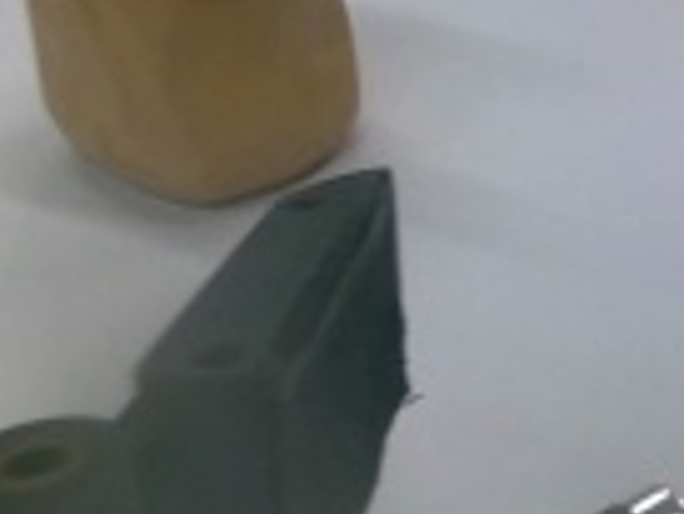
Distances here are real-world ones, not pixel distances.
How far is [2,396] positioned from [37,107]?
0.411ft

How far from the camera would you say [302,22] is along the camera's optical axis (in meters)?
0.28

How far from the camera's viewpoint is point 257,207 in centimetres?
29.4

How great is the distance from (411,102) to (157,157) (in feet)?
0.27

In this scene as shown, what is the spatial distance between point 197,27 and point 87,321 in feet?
0.24

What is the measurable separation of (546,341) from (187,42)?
111 millimetres

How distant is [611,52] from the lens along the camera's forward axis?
0.35m

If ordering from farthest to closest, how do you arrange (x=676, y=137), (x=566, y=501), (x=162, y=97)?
(x=676, y=137), (x=162, y=97), (x=566, y=501)

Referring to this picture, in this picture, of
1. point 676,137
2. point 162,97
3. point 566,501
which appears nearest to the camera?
point 566,501

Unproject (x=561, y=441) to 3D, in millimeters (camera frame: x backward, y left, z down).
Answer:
(-218, -44, 37)

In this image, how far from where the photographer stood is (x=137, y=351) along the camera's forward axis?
256 millimetres

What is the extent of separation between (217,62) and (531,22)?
137mm

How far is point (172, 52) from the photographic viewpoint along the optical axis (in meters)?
0.27

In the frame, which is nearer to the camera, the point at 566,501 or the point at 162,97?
the point at 566,501

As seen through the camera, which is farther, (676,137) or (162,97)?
(676,137)

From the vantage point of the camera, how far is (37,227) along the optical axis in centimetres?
29.9

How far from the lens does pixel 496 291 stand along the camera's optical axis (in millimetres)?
257

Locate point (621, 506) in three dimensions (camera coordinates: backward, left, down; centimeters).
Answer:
(-17.9, -4.6, 4.2)

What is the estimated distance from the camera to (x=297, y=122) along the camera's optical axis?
290 millimetres

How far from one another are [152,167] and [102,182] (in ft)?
0.09

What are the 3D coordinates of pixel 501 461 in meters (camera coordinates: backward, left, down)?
(-0.216, -0.032, 0.040)

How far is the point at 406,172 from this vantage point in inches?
11.90
